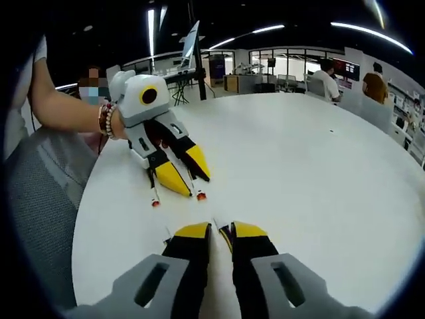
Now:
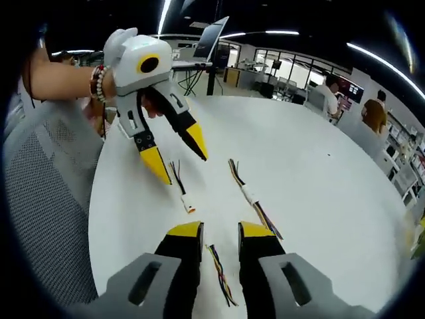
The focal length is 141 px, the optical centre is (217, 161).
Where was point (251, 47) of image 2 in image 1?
[244, 51]
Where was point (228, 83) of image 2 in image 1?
[229, 91]
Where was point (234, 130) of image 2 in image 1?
[219, 125]
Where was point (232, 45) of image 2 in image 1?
[225, 53]
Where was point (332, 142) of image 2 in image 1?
[336, 120]
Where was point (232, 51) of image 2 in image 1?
[226, 59]
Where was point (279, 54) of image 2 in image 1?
[272, 52]
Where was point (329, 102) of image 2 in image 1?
[328, 86]
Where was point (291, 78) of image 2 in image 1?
[290, 73]
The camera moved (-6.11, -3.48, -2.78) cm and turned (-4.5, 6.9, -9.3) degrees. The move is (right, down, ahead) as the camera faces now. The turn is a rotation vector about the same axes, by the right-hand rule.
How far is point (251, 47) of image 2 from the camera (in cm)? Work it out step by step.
Same point in image 1: (244, 51)
Lens distortion: too large to triangulate
Depth by eye ≈ 456.5 cm
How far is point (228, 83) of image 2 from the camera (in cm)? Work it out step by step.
Same point in image 1: (229, 91)
Lens distortion: too large to triangulate
Depth by eye ≈ 448.7 cm
